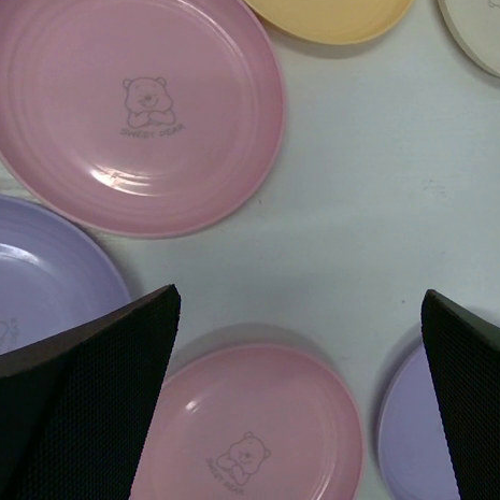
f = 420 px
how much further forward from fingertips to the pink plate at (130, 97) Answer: 7.6 in
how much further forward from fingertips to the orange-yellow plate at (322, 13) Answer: 11.5 in
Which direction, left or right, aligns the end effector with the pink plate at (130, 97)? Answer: left
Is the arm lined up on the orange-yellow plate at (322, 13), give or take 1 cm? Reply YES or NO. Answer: NO
